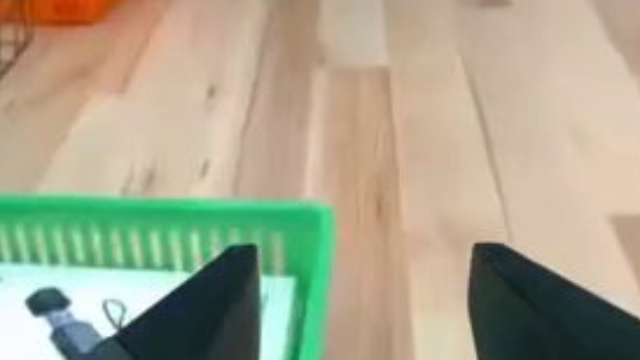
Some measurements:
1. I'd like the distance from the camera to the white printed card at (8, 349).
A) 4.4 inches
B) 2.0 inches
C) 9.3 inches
C)
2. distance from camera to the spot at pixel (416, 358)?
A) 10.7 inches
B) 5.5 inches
A)
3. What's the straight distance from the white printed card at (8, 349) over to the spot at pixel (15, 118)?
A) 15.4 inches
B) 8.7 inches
B)
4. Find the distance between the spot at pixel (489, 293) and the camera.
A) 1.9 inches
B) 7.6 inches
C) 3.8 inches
C)
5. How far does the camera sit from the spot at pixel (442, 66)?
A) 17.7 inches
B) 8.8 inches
A)
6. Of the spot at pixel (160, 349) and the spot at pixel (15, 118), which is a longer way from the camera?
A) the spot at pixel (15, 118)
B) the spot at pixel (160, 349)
A)
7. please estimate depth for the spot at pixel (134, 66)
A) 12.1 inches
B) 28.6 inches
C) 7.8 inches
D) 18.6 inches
D)
